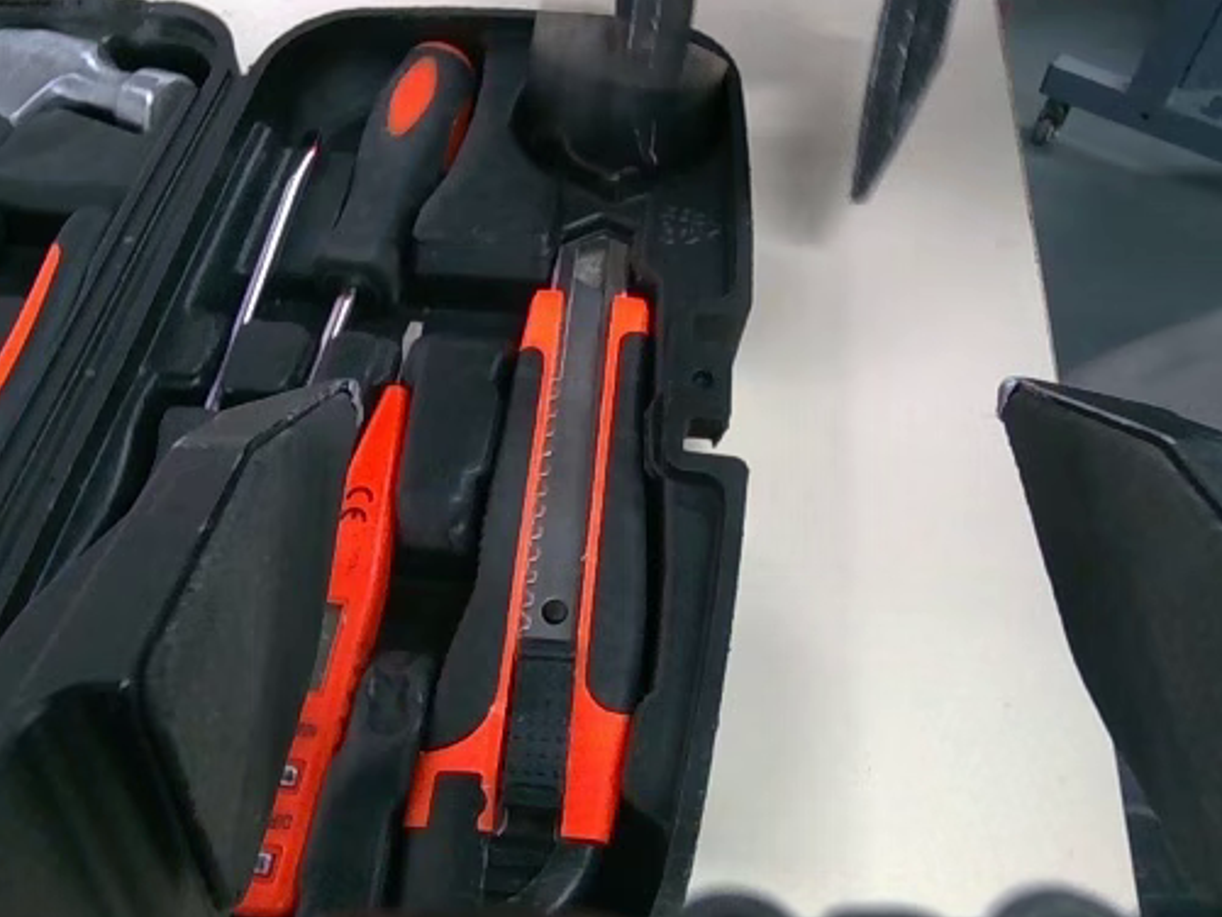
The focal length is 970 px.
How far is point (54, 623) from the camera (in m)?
0.062
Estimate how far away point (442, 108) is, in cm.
26.5
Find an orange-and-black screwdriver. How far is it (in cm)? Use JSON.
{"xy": [515, 798], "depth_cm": 17.0}
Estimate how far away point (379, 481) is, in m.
0.205
